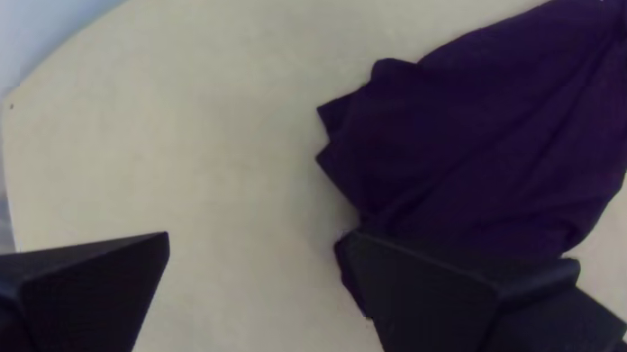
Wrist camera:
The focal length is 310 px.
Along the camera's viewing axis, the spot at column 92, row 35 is 9.9 inches out.
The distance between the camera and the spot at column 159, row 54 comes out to 9.5 inches.
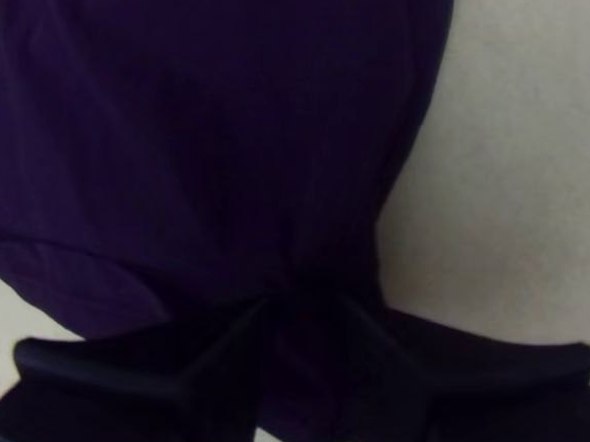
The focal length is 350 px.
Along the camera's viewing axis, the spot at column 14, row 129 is 5.4 inches out.
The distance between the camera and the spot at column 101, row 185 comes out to 5.1 inches.
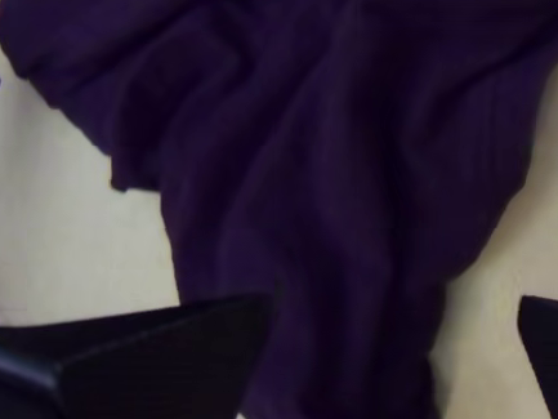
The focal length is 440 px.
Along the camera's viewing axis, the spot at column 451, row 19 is 6.1 inches out.
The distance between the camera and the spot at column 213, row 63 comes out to 9.1 inches.
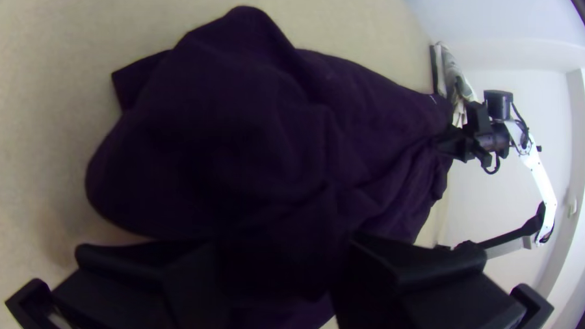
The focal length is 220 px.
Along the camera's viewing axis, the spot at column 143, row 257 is 1.7 inches out.
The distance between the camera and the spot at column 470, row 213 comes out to 41.3 inches.
